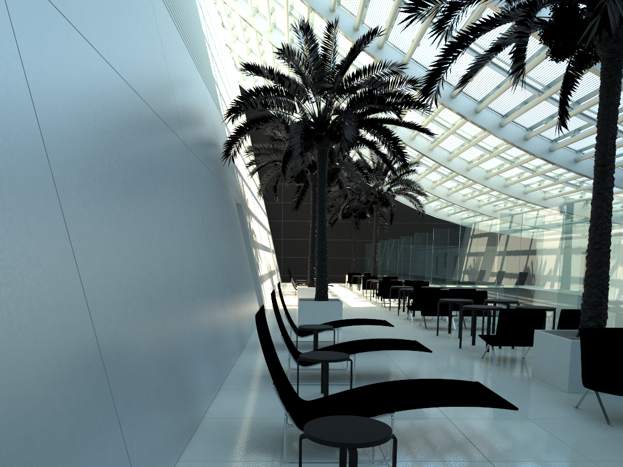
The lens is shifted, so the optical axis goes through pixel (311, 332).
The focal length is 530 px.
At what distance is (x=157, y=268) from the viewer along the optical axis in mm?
4730

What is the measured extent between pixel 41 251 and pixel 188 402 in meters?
2.45

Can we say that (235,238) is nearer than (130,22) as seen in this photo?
No

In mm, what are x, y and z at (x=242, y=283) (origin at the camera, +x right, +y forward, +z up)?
(-1489, 11434, 1046)

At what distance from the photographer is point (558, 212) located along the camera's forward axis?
10156 mm

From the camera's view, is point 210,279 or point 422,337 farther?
point 422,337

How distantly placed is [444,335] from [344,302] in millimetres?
8914

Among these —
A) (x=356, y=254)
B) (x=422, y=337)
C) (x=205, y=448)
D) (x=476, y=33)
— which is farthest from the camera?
(x=356, y=254)

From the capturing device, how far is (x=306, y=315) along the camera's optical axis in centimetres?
1194

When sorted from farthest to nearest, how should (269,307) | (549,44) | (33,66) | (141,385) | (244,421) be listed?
(269,307) → (549,44) → (244,421) → (141,385) → (33,66)

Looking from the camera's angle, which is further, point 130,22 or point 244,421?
point 130,22

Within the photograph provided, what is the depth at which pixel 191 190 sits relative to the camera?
745 cm

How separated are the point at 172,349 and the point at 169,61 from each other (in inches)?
212

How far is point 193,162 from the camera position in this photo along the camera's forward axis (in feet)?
26.8

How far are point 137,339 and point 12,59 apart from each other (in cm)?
182

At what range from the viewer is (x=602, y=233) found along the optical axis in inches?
262

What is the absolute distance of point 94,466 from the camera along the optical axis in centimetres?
269

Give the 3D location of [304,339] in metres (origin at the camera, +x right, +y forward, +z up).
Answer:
(-0.14, 10.50, -0.15)

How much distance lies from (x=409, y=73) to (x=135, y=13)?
13.4 m

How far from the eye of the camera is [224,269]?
29.9 ft

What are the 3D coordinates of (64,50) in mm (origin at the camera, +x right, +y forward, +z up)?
(-1644, 3527, 1876)

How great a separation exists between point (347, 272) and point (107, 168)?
33.4 m

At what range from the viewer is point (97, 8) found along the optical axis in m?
4.57
